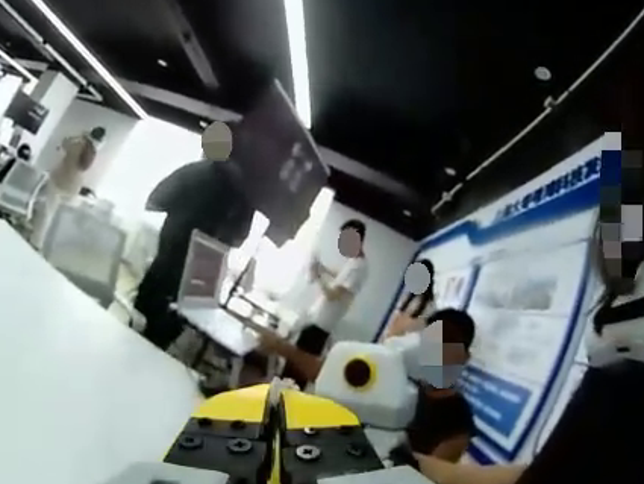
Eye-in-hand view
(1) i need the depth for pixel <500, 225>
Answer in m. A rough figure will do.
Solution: 2.50 m from the camera.
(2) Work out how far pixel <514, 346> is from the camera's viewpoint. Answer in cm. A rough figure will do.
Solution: Roughly 154 cm.
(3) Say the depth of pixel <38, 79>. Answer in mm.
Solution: About 3692 mm.
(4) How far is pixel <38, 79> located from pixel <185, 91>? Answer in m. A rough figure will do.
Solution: Close to 3.49 m.
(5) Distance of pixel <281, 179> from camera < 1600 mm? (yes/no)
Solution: yes
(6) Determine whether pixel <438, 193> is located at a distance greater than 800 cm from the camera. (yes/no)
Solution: no
